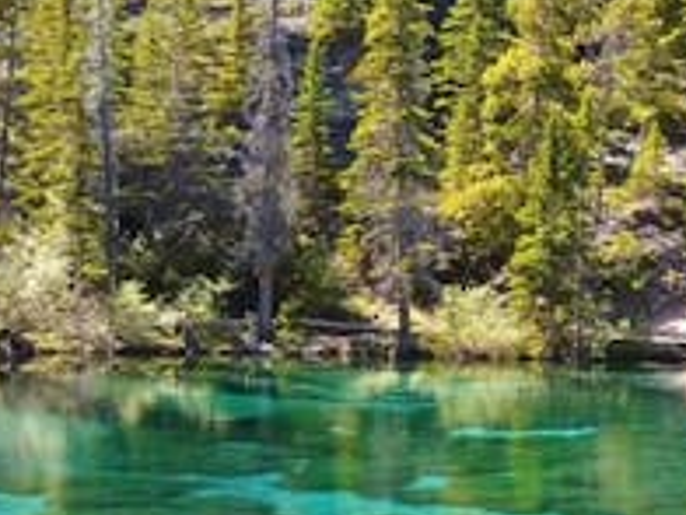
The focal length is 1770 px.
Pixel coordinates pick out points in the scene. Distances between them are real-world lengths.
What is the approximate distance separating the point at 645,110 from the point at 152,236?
22227mm

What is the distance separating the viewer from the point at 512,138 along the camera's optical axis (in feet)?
227

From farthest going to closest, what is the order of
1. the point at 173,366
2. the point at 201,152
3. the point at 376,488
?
the point at 201,152 → the point at 173,366 → the point at 376,488

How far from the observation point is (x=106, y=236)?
63300mm

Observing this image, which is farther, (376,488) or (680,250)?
(680,250)

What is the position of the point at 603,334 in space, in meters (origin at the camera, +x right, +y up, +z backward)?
(8.99, -2.69, -60.82)

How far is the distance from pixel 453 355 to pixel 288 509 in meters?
32.9

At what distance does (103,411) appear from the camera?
43.7 meters

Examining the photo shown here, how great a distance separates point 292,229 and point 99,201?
669 cm

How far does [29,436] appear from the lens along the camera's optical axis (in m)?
38.0

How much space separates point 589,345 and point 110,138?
18587mm

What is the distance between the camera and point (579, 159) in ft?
207

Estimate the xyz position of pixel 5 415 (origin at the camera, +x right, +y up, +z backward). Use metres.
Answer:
(-7.58, -3.58, -42.17)

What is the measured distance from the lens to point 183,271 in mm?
67300

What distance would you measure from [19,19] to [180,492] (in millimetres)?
38699

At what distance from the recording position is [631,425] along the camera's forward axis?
4157 centimetres

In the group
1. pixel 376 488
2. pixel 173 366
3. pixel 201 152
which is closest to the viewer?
pixel 376 488

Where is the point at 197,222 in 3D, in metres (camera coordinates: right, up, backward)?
(-5.32, 1.32, -67.76)

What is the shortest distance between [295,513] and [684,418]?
17.0m

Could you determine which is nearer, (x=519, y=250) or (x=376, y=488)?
(x=376, y=488)

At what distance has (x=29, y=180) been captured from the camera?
2716 inches

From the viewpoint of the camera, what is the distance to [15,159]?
234ft

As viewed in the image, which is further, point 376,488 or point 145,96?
point 145,96
